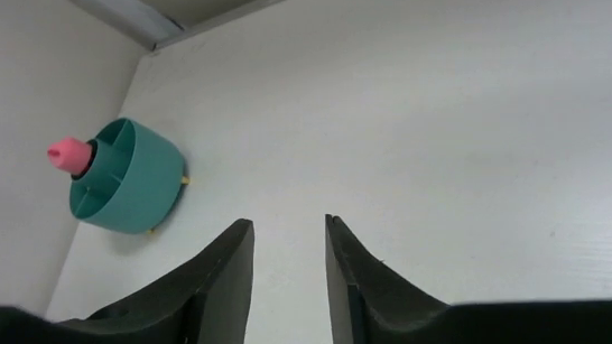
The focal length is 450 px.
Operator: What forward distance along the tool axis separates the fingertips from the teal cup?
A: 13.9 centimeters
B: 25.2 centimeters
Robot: B
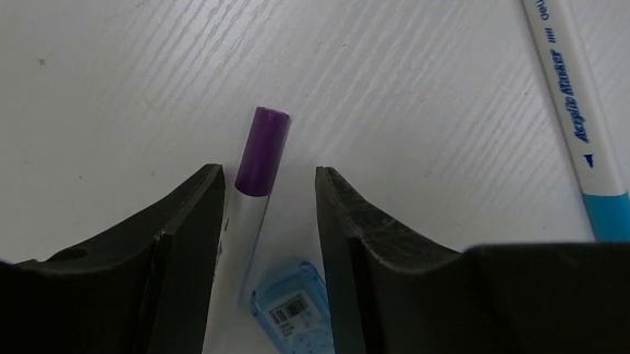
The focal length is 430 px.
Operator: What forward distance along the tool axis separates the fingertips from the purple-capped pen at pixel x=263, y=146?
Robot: 0.6 centimeters
